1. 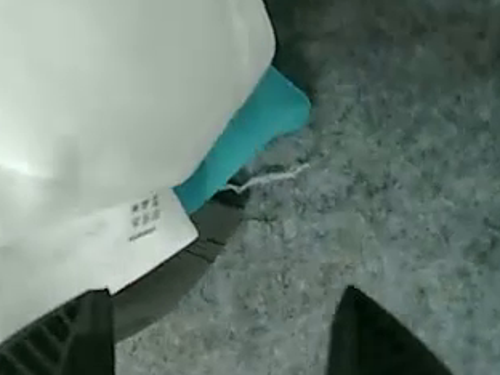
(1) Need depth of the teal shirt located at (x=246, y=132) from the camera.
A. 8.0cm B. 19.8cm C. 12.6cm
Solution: B
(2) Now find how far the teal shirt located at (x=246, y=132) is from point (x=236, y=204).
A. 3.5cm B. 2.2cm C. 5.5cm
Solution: A
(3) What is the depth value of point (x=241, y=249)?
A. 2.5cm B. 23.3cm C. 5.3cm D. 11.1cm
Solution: B
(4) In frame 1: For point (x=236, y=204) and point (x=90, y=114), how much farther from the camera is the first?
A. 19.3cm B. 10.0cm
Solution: B
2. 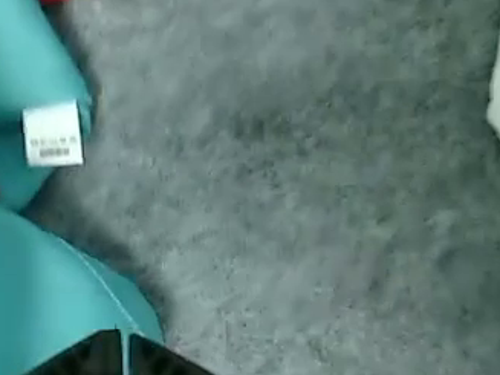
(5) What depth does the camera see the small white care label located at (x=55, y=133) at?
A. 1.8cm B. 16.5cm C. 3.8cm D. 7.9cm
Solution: B
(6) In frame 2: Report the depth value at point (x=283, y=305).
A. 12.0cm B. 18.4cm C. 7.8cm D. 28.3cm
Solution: B
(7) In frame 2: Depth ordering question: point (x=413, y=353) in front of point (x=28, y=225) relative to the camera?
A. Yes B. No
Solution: B
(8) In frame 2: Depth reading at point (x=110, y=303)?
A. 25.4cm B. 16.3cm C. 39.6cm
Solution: B
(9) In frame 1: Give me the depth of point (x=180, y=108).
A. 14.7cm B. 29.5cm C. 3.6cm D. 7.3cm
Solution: A
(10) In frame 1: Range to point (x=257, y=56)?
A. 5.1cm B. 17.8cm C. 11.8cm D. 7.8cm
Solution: B
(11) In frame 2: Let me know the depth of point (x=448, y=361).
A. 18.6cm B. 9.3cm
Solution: A
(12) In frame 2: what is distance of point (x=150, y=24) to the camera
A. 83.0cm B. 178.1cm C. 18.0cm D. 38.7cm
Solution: C
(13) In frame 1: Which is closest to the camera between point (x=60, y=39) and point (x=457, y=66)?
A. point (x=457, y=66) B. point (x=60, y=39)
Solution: B
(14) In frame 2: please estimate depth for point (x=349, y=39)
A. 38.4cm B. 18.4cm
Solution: B
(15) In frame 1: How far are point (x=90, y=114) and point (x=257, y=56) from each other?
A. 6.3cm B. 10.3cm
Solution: A
